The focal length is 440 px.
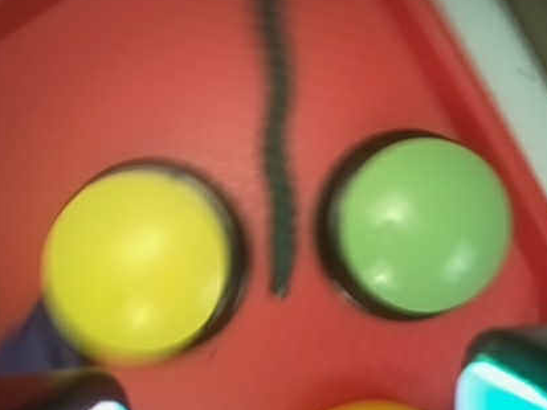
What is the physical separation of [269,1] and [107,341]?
0.167 m

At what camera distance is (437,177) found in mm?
173

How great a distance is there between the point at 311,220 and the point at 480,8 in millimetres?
135

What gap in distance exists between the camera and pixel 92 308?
169 mm

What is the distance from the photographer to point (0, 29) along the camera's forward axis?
0.210m

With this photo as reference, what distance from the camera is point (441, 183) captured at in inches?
6.79

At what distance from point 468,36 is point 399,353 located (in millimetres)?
159

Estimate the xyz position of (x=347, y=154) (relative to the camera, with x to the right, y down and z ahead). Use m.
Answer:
(0.034, -0.024, 0.205)

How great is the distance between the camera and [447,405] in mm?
202

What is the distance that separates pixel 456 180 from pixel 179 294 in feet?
0.390

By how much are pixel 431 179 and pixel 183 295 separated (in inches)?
4.26

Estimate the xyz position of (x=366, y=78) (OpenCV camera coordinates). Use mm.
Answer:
(44, -60, 209)

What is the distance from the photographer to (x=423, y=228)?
17.1 centimetres

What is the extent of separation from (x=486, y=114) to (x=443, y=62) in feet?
0.104

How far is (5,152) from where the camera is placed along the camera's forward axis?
0.208m

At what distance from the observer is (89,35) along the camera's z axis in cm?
21.1

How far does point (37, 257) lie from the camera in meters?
0.206

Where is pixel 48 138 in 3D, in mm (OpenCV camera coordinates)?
(-105, -31, 209)
